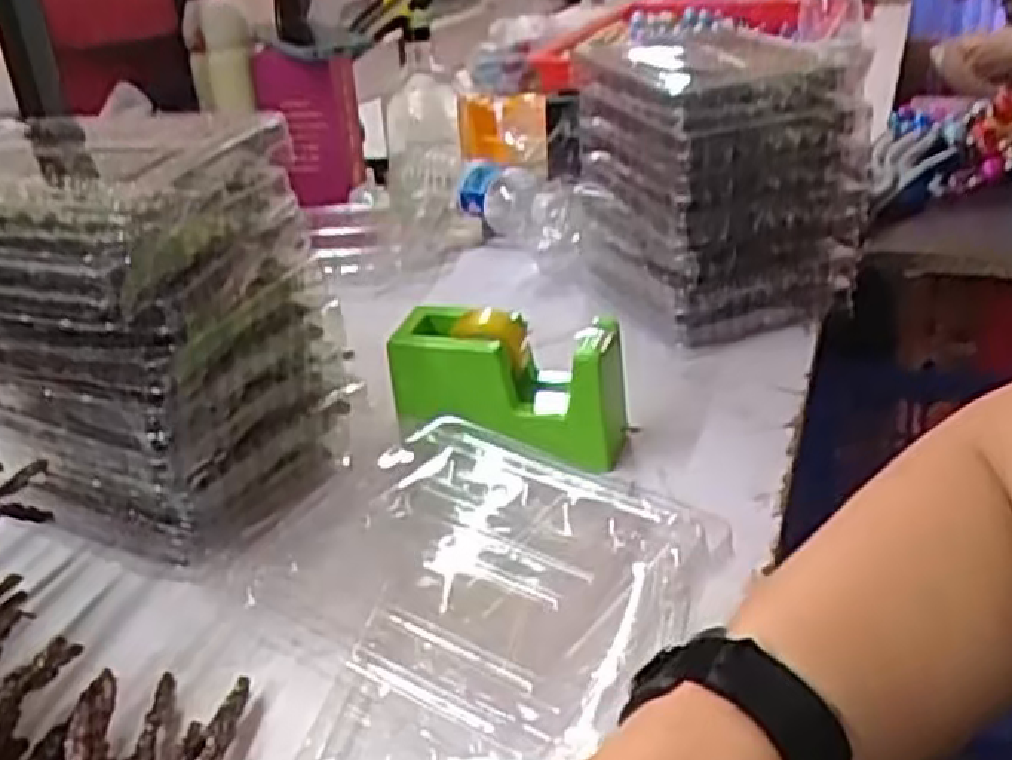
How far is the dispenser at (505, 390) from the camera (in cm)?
64.9
